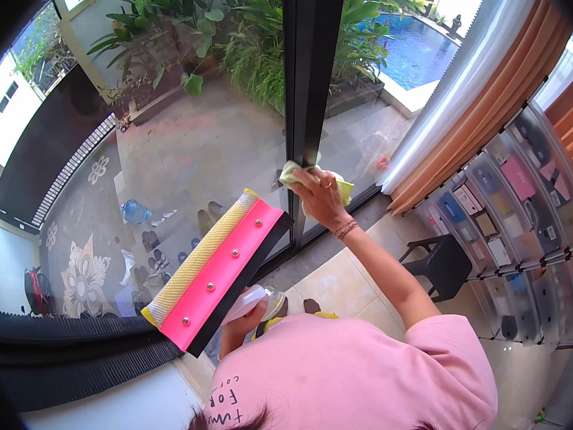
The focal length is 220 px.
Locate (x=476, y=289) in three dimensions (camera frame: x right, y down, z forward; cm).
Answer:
(139.2, 53.4, 109.4)

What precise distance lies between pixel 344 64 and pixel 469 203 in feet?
6.449

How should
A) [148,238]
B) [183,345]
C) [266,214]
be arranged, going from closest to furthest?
[183,345]
[266,214]
[148,238]

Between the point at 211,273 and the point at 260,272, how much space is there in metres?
1.075

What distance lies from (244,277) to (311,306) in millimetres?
1105

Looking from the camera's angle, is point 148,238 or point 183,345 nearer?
point 183,345

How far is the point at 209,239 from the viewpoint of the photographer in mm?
286

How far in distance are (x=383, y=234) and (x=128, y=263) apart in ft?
8.072

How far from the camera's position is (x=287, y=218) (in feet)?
1.106

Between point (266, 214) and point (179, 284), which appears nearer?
point (179, 284)

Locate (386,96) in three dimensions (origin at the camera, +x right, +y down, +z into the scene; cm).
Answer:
(120.3, -145.8, 221.1)

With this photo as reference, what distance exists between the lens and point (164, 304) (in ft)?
0.752

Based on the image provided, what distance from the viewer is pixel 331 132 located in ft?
7.321

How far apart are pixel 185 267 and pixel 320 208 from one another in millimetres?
285

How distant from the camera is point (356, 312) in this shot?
1.240 meters

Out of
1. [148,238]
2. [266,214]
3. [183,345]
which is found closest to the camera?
[183,345]

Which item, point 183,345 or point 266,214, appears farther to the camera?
point 266,214

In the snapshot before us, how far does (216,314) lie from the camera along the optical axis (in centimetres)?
24.6

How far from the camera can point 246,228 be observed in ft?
1.058

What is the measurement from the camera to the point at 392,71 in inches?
98.27

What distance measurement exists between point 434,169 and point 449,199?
0.219 m

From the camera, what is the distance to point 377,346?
0.199m

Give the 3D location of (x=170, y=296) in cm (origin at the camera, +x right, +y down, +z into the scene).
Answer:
(-14.7, 10.0, 23.6)
